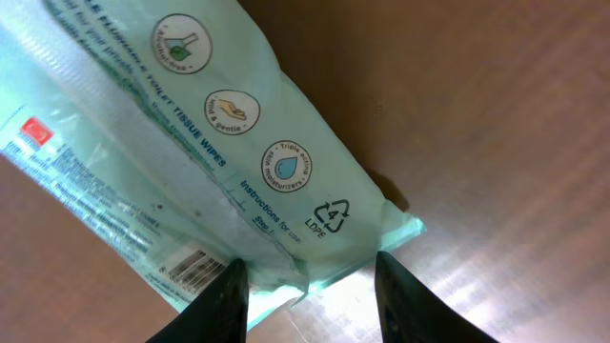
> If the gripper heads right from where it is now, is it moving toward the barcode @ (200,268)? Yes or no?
No
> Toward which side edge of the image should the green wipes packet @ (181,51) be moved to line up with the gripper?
right
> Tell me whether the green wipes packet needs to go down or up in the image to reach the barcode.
down
